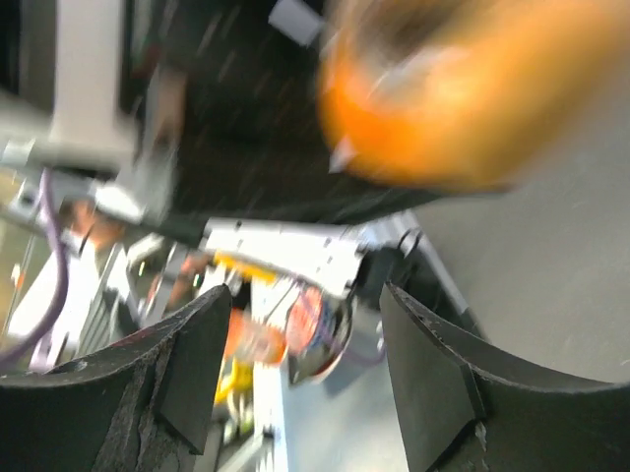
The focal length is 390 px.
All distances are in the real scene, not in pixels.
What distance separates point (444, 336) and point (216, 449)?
318.9cm

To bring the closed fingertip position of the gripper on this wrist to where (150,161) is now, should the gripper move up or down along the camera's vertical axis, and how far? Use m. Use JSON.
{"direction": "up", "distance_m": 0.042}

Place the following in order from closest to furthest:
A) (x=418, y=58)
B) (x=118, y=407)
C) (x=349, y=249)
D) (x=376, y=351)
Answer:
(x=118, y=407)
(x=418, y=58)
(x=349, y=249)
(x=376, y=351)

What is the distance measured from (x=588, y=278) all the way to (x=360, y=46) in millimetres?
411

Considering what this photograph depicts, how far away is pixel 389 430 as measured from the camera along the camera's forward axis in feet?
1.772

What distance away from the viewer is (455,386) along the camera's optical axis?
0.074 metres

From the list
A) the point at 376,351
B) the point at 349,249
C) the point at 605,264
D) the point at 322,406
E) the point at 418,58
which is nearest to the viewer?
the point at 418,58

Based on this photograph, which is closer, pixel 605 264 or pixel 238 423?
pixel 605 264

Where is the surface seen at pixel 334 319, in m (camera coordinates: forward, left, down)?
(0.676, -0.034, 0.140)

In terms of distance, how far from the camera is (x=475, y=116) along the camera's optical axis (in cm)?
8.7

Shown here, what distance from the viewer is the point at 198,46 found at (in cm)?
11.7

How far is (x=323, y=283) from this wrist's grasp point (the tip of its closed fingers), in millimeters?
331

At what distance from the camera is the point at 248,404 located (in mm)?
2472

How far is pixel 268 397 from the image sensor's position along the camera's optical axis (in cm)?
87.4

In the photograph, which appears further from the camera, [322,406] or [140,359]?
[322,406]

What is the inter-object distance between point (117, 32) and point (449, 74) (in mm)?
91

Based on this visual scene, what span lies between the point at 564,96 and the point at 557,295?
1.324 feet

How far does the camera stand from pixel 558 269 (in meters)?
0.423

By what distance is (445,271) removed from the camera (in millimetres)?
568

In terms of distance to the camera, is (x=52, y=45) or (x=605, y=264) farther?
(x=605, y=264)

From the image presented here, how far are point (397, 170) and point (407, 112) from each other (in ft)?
0.067

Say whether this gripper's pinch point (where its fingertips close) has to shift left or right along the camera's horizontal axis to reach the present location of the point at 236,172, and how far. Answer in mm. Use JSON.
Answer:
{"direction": "left", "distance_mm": 19}

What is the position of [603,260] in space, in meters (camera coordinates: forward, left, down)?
(0.386, -0.293, 0.021)

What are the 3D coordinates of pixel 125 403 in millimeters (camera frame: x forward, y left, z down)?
(64, 32, 28)

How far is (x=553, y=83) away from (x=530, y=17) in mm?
14

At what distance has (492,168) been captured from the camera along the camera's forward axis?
0.325ft

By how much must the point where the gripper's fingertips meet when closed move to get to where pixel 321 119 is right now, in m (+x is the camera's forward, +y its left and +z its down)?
(0.018, -0.006, -0.072)
